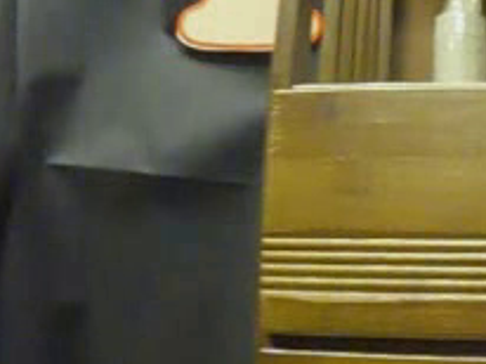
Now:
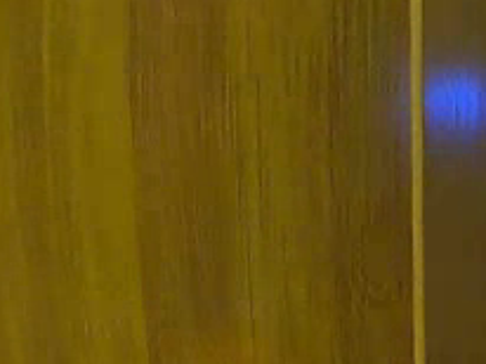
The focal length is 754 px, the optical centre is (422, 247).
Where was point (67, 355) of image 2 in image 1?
out of view
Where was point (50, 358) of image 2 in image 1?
out of view
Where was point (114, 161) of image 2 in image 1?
out of view
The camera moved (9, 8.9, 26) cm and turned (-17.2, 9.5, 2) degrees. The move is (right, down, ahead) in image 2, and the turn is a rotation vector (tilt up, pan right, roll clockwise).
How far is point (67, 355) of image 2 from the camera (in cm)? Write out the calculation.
Same point in image 1: out of view, so can't triangulate
Depth by eye ≈ 14.2 cm
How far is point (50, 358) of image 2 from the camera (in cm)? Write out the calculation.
Same point in image 1: out of view, so can't triangulate
Depth by eye ≈ 14.2 cm
